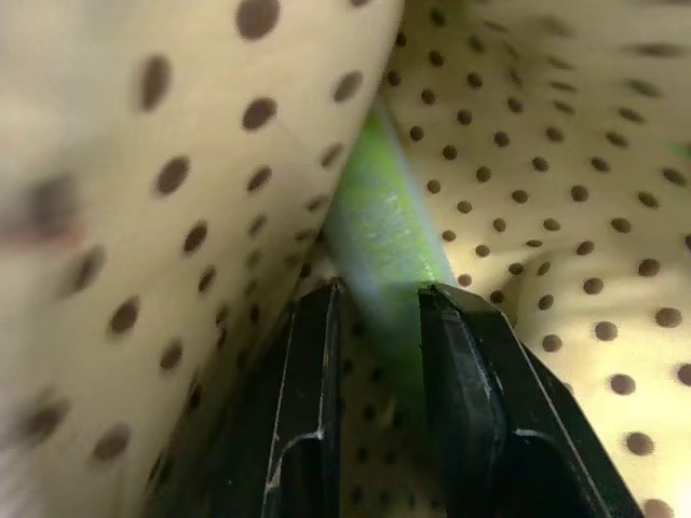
range to the surface at (620, 434): 0.085 m
range to the surface at (652, 260): 0.094 m
range to the surface at (417, 348): 0.099 m
range to the surface at (355, 76): 0.065 m
range to the surface at (553, 227): 0.106 m
